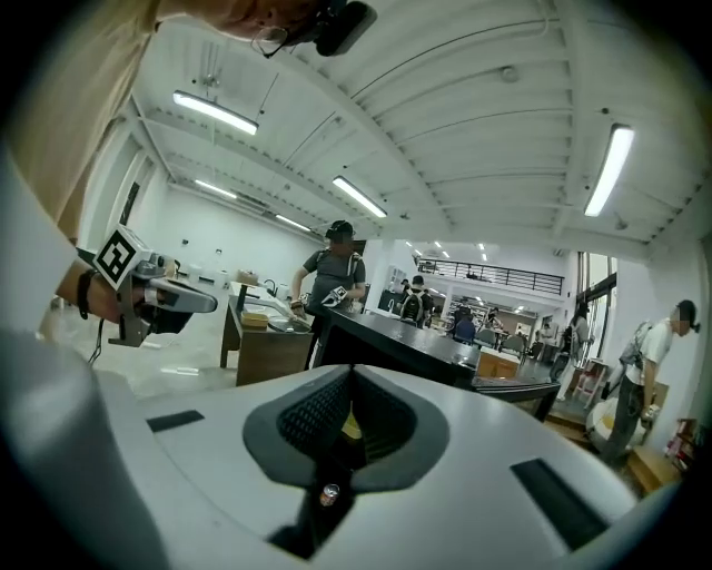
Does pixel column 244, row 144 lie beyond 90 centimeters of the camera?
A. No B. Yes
B
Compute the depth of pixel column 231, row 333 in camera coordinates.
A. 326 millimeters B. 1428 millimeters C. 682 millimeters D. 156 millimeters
B
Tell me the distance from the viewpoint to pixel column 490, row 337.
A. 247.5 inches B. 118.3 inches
B
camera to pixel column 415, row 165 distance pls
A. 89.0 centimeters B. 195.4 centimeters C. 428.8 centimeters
B
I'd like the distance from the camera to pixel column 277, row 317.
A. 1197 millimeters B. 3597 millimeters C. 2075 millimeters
A
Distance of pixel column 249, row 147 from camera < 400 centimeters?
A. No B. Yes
B
